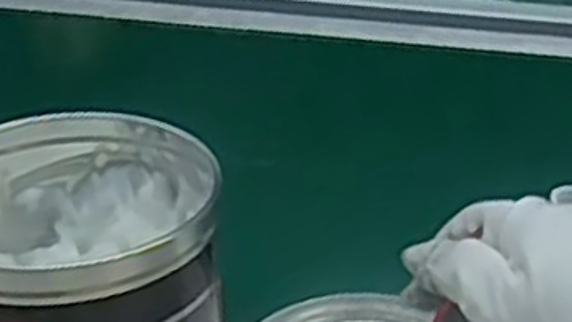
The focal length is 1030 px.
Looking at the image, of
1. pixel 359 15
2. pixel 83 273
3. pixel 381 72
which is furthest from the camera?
pixel 381 72

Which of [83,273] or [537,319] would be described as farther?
[83,273]

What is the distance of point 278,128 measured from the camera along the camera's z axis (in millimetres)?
1785

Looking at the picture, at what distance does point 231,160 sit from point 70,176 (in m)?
1.280

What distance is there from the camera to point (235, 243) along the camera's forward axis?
175.3 centimetres

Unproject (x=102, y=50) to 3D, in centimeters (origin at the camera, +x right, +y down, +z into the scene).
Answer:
(-29.9, -18.3, 174.0)

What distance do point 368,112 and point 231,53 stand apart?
0.247m

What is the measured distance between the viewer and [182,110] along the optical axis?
179.4 centimetres

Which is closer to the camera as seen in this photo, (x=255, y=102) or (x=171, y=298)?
(x=171, y=298)

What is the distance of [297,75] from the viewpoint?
173.0cm

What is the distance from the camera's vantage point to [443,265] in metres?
0.376

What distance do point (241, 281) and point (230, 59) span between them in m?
0.378

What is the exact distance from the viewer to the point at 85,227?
1.702 feet

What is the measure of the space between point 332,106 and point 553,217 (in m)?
1.405

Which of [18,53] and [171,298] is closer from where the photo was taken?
[171,298]

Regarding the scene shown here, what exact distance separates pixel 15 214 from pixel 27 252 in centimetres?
2.0

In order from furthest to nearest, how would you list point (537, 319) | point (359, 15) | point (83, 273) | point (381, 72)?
point (381, 72), point (359, 15), point (83, 273), point (537, 319)

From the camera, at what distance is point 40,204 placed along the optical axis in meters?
0.518

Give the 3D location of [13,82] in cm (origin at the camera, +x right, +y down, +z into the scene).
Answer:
(-43.6, -12.8, 172.6)

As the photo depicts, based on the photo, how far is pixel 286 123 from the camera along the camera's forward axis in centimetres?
178.8

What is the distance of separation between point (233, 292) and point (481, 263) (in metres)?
1.427

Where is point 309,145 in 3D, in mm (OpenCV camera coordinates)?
(42, -26, 1776)

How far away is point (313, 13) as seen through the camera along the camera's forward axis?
91.0cm
